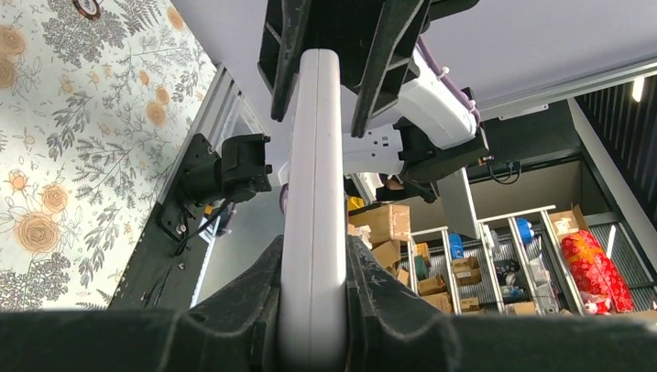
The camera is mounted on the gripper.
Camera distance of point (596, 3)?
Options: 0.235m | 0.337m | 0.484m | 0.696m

0.696m

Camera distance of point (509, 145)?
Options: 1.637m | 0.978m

0.978m

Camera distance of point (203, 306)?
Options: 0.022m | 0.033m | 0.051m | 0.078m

0.078m

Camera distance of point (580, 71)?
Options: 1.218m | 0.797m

0.797m

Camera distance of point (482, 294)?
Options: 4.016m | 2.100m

4.016m

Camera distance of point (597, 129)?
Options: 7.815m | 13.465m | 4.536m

4.536m

